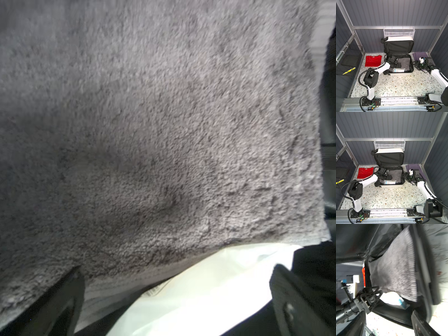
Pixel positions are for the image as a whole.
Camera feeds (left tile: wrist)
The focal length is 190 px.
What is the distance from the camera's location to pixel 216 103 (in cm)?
14.0

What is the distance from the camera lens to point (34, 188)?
4.41 inches

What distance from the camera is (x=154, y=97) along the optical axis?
13.1cm

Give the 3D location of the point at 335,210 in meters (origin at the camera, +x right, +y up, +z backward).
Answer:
(0.165, -0.039, -0.177)

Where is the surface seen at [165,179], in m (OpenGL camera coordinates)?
(-0.001, -0.008, -0.131)

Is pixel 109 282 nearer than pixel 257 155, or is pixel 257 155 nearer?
pixel 109 282

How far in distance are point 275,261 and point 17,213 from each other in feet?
0.564

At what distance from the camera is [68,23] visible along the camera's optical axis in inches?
4.58

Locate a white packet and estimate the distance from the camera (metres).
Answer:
(214,285), 0.128 metres

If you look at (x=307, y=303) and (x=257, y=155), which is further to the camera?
(x=257, y=155)

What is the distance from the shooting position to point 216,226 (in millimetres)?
143

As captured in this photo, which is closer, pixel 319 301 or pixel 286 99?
pixel 319 301

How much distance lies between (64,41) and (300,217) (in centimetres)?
20.3

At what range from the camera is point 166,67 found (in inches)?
5.26

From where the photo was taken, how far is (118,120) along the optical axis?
123 mm

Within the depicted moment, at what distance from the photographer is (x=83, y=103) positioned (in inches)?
4.57

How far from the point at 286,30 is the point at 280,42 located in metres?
0.011

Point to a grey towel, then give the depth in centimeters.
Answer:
(112, 131), 12.2 centimeters

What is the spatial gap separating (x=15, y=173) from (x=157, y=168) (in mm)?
80
